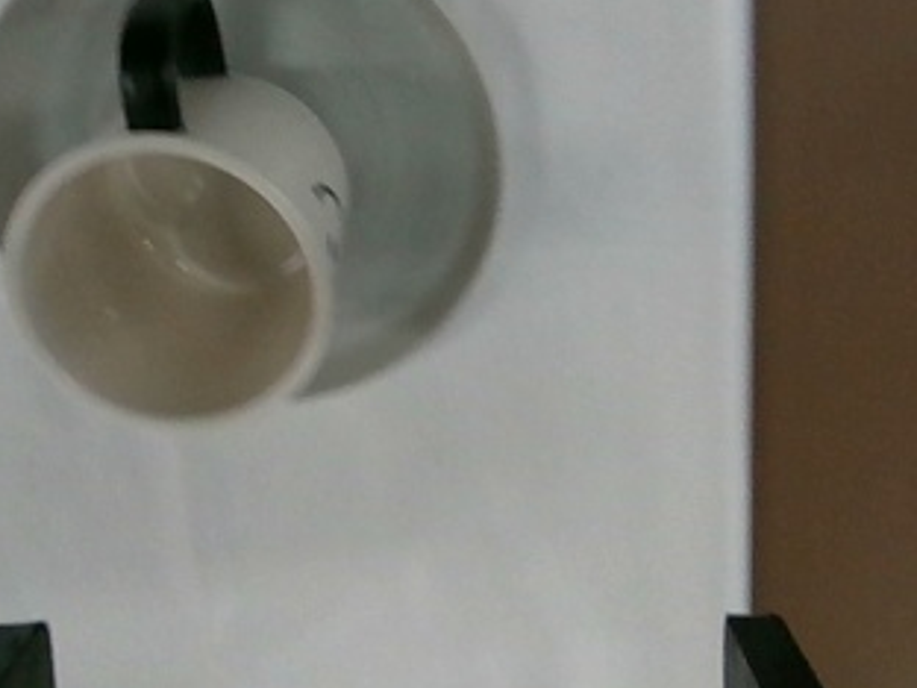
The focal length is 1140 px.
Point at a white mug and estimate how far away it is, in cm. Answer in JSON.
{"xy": [174, 248], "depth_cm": 40.6}
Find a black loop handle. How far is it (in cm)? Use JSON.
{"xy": [168, 42], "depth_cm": 31.7}
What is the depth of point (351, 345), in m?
0.428
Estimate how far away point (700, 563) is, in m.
0.471
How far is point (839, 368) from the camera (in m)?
0.434
